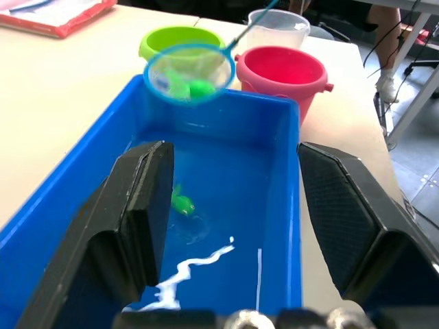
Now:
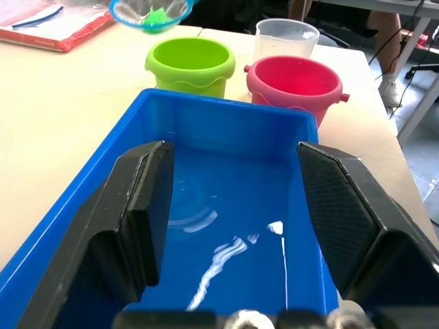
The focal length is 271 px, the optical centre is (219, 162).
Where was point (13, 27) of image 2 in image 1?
[10, 11]
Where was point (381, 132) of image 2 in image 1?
[368, 123]
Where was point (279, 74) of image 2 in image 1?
[269, 64]
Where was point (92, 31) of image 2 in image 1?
[89, 18]
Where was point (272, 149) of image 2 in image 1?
[258, 136]
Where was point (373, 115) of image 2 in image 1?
[361, 107]
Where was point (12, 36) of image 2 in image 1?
[9, 21]
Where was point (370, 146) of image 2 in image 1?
[355, 136]
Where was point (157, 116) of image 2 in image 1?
[148, 102]
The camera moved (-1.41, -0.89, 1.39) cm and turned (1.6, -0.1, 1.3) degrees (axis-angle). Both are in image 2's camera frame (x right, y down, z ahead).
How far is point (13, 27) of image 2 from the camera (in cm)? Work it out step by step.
In image 1: (10, 11)
Lens distortion: small
With the camera's turn undone = (10, 11) rotated by (-1.6, 0.1, -1.3) degrees = (11, 26)
Shift in x = 11 − 13 = -2 px, too small to triangulate
Depth ≈ 56.6 cm
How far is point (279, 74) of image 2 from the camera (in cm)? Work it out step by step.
In image 1: (269, 64)
Lens distortion: small
With the camera's turn undone = (269, 64) rotated by (-1.6, 0.1, -1.3) degrees = (267, 71)
Shift in x = 267 − 279 = -12 px
Pixels from centre = 267 − 219 = 48 px
Depth = (focal length × move right − pixels from centre × move ahead) ÷ shift = (271 × (-1.41) − 48 × 1.39) ÷ (-12) = (-382.11 − 66.72) ÷ (-12) = -448.83 ÷ (-12) = 37.4 cm
